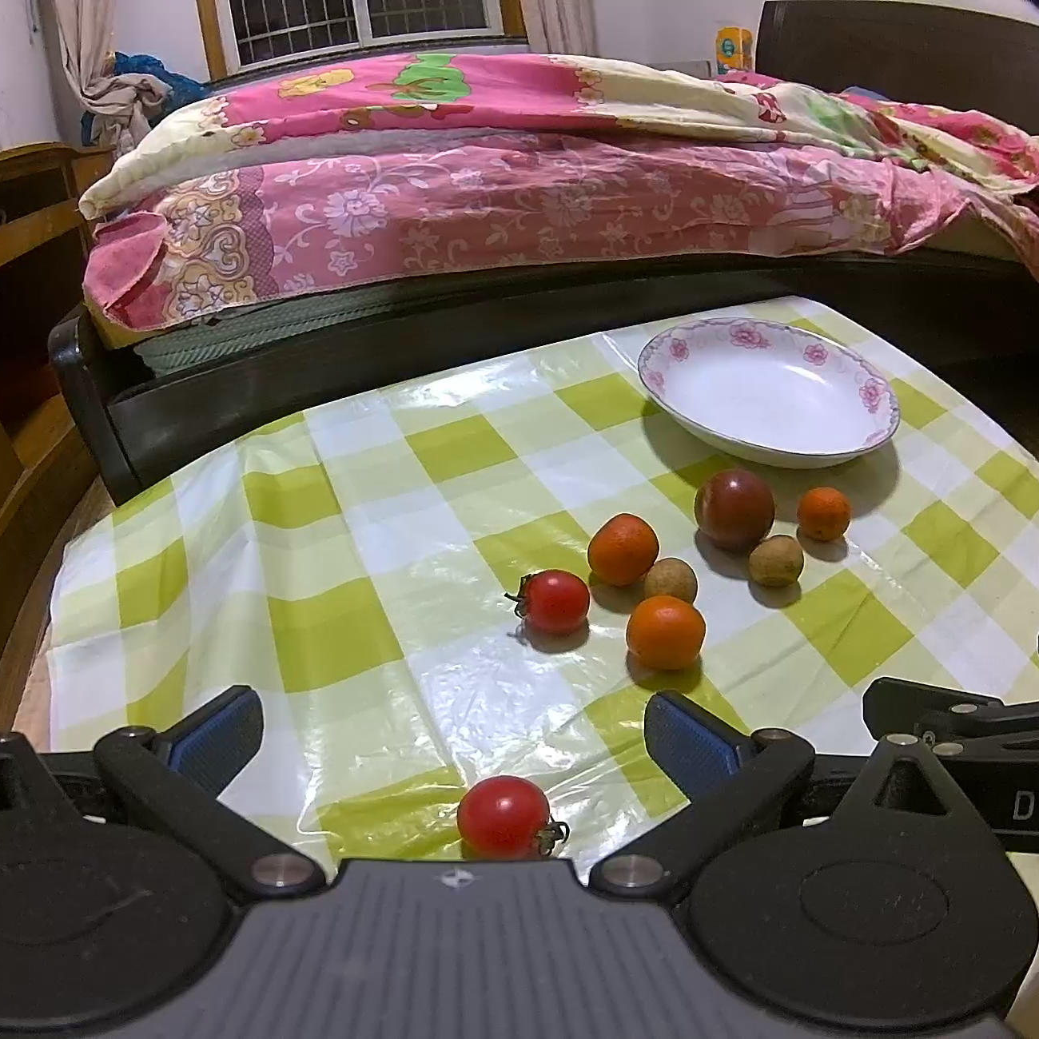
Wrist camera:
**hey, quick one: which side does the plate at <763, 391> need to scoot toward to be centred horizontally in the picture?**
left

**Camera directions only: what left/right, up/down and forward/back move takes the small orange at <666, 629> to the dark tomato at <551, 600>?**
44 millimetres left / 10 millimetres up / 22 millimetres forward

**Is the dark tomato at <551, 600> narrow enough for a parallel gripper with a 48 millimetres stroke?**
yes

